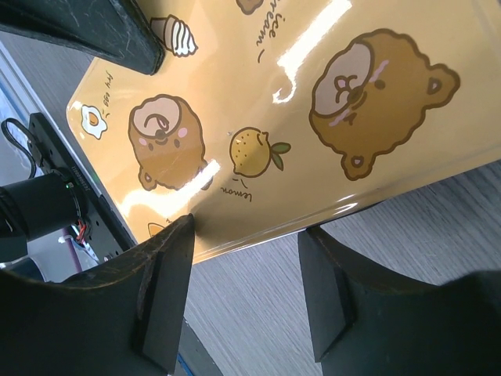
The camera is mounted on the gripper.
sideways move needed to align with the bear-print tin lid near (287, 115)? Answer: 15 mm to the right
